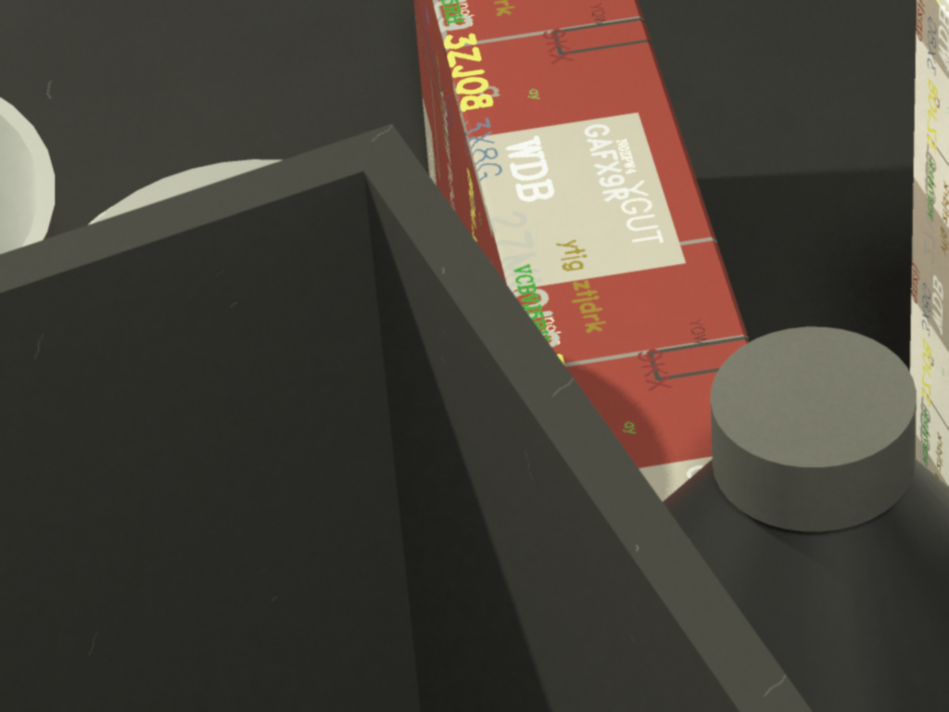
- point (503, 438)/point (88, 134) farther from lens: point (88, 134)
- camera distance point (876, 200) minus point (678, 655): 38 centimetres
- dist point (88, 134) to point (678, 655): 44 centimetres
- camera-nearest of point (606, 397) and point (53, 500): point (53, 500)
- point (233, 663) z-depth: 53 centimetres
